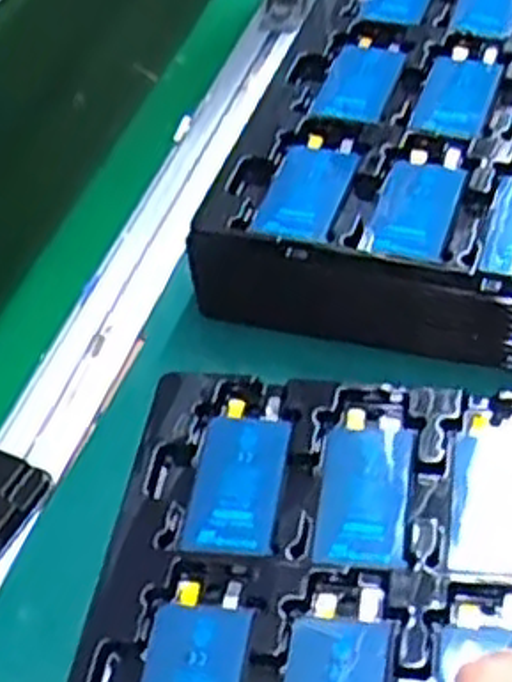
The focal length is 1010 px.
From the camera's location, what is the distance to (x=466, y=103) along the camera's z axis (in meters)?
0.604

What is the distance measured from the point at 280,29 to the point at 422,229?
0.305m

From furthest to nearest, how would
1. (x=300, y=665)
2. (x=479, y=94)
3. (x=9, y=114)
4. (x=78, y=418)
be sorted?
1. (x=9, y=114)
2. (x=479, y=94)
3. (x=78, y=418)
4. (x=300, y=665)

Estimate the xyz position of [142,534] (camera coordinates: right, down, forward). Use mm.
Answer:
(-52, 89, 468)

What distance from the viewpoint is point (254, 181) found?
585 mm

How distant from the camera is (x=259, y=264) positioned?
54.0cm

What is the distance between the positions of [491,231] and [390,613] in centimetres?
21.5

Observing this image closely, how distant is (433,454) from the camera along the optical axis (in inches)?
19.11

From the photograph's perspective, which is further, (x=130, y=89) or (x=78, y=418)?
(x=130, y=89)

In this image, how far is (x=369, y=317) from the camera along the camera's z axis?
0.544 meters

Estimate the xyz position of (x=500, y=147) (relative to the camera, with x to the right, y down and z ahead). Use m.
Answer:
(0.136, -0.106, 0.564)

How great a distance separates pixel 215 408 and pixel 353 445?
76 millimetres

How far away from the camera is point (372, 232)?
21.43 inches

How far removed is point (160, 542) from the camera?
46.7 cm

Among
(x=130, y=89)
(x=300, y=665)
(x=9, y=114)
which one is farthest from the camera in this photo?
(x=9, y=114)

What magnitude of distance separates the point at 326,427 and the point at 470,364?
9.2cm

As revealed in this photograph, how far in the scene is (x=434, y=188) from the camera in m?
0.554

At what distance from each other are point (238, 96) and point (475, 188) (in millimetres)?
252

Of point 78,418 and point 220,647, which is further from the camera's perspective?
point 78,418

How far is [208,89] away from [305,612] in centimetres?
42.3

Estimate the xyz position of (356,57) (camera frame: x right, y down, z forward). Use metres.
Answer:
(0.064, -0.175, 0.652)

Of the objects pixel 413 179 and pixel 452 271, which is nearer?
pixel 452 271

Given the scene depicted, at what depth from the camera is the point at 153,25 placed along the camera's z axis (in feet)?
3.261
